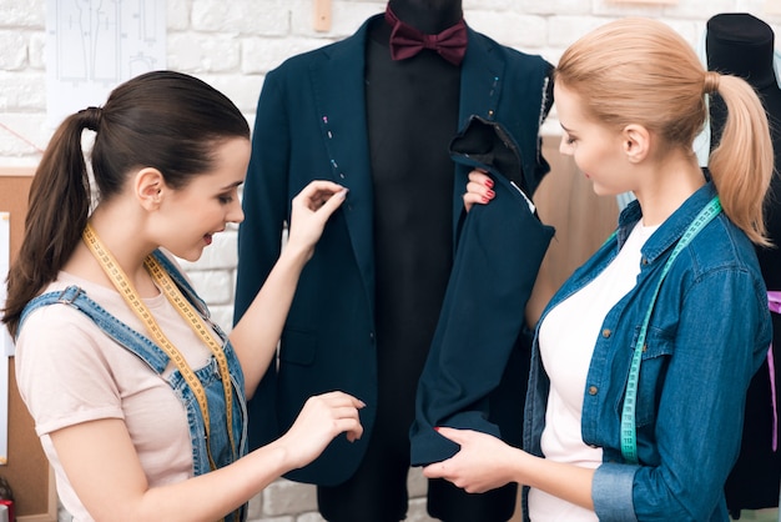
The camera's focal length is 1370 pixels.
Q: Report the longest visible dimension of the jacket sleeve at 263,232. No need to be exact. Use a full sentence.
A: From one end to the other, the jacket sleeve at 263,232 is roughly 0.6 m.
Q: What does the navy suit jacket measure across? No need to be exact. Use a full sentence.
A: For the navy suit jacket, the width is 0.6 m.
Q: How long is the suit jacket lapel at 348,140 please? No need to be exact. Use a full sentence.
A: In real life, the suit jacket lapel at 348,140 is about 0.4 m long.
